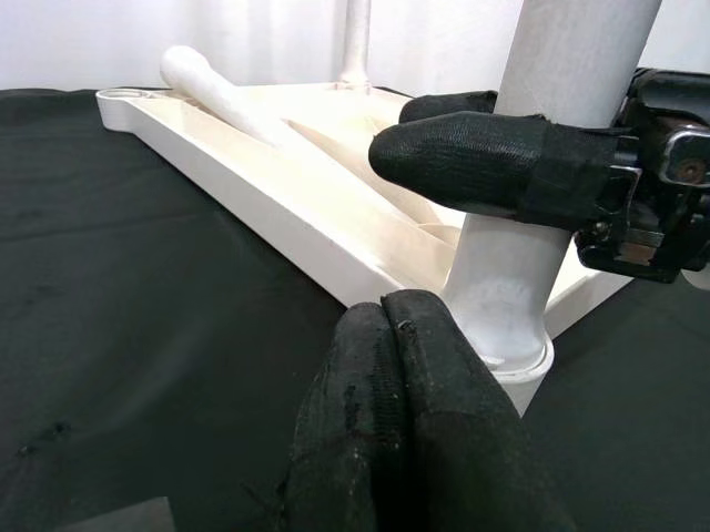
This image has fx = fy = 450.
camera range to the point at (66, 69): 58 cm.
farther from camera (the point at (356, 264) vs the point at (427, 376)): The point at (356, 264).
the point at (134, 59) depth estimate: 61 cm.
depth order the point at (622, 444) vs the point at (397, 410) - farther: The point at (622, 444).
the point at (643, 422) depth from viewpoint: 21 cm.
